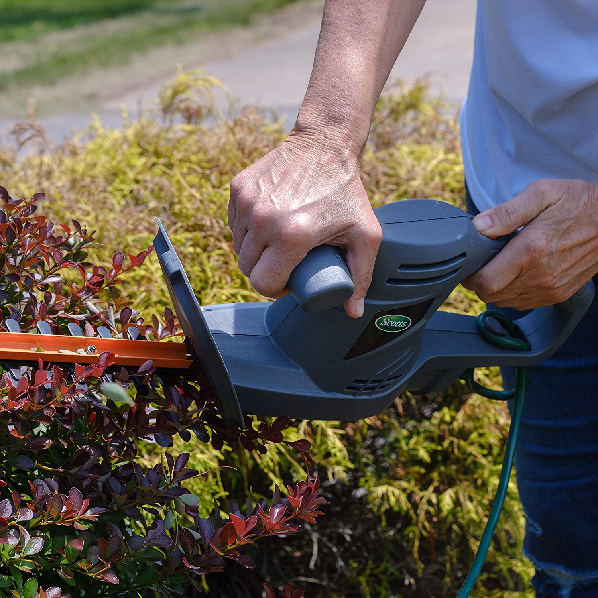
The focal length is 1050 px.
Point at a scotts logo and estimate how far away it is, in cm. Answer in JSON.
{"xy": [393, 323], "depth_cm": 70.7}
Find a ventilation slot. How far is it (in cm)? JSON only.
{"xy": [427, 272], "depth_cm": 70.1}
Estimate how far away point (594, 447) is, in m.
0.857
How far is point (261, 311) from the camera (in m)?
0.738
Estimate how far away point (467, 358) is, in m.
0.792
